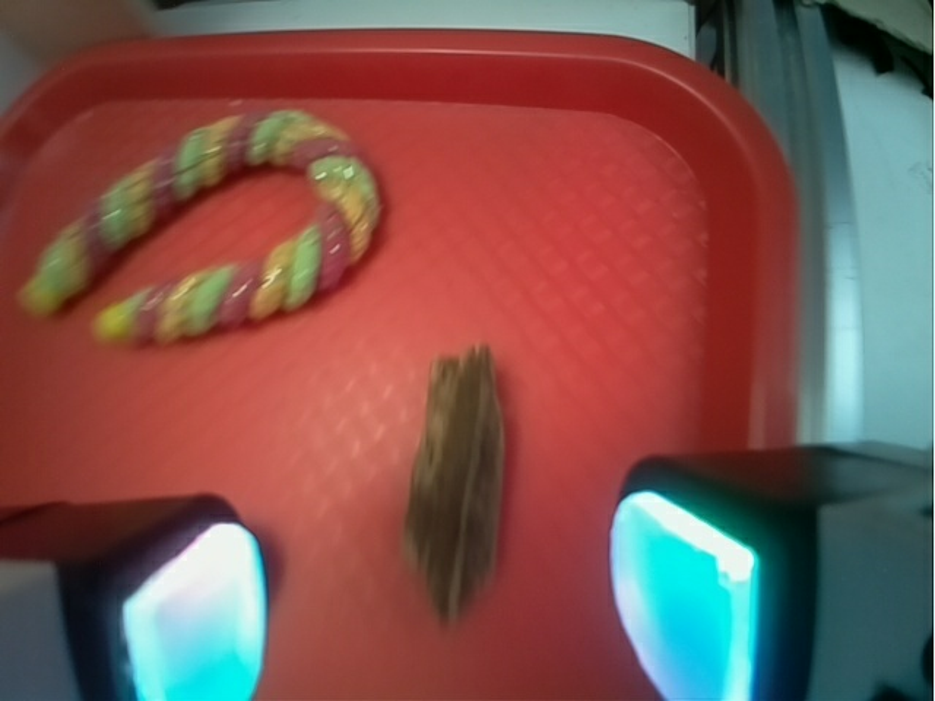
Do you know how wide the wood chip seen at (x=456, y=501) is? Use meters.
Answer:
roughly 0.024 m
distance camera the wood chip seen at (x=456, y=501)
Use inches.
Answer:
Around 4.8 in.
